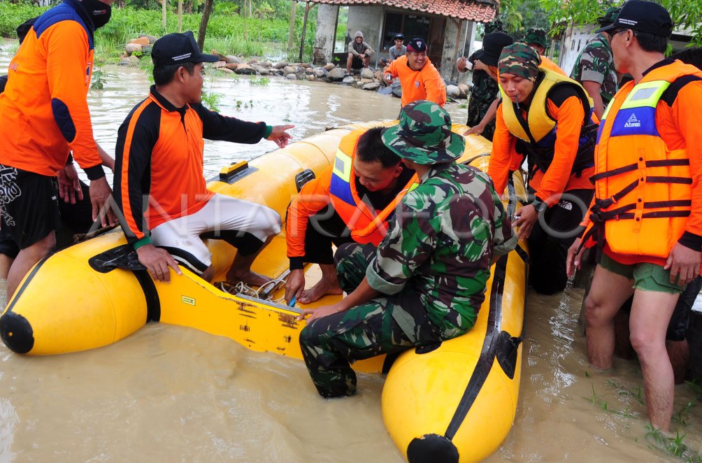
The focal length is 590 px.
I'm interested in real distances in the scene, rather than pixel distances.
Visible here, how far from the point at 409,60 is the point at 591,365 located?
3918mm

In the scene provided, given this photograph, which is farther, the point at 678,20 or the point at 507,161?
the point at 678,20

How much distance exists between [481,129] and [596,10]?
163cm

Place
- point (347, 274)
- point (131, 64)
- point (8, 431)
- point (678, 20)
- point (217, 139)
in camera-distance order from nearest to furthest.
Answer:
point (8, 431) → point (347, 274) → point (217, 139) → point (678, 20) → point (131, 64)

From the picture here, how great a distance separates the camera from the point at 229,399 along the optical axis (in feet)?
8.53

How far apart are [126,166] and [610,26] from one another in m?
2.37

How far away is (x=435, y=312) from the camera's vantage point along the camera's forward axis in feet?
8.02

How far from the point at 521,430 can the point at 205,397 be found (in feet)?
4.54

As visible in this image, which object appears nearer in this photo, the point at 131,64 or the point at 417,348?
the point at 417,348

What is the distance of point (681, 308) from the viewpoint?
2880mm

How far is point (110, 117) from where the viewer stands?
27.2 feet

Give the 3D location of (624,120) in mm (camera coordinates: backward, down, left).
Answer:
(-2560, -481, -1181)

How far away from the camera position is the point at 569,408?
2.78m

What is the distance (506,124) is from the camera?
3644 millimetres

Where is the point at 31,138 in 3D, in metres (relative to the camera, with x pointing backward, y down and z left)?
(-2.94, -0.48, 1.63)

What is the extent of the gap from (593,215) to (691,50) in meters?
1.03

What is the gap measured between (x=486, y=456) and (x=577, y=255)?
115 cm

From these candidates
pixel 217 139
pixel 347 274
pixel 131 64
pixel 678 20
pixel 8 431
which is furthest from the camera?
pixel 131 64

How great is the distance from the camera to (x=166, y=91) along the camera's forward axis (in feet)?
9.96

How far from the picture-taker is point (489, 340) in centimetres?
253

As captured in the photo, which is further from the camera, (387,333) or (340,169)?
(340,169)

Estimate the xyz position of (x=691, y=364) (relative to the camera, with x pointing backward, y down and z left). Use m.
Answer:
(-3.12, 0.69, -1.77)

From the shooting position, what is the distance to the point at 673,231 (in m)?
2.44
